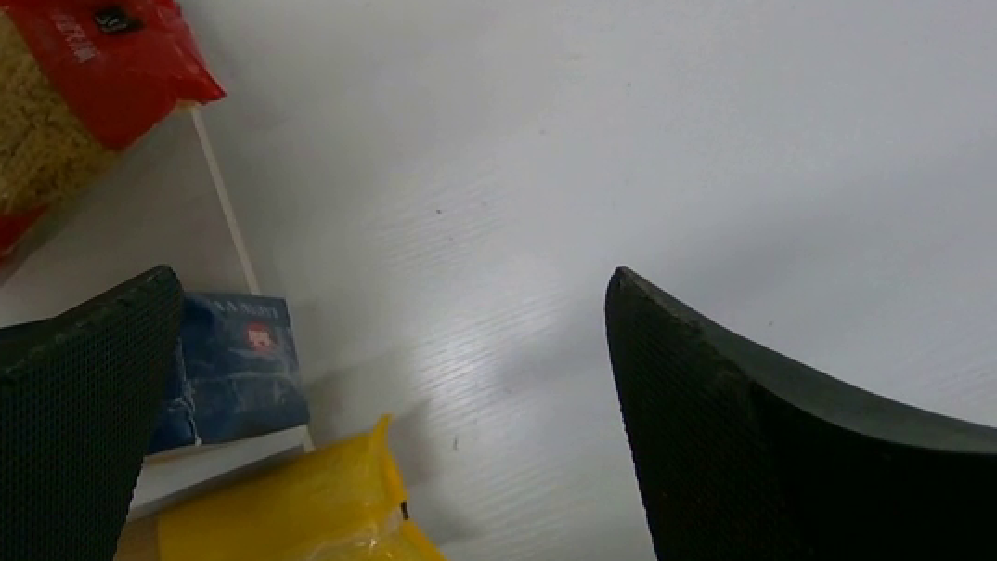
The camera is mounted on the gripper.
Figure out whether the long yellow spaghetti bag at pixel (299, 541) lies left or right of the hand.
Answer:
Left, no doubt.
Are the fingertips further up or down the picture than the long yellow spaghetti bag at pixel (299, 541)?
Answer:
In the picture, the fingertips appear further up.
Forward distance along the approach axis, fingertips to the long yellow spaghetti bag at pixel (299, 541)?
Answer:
Roughly 0.022 m.
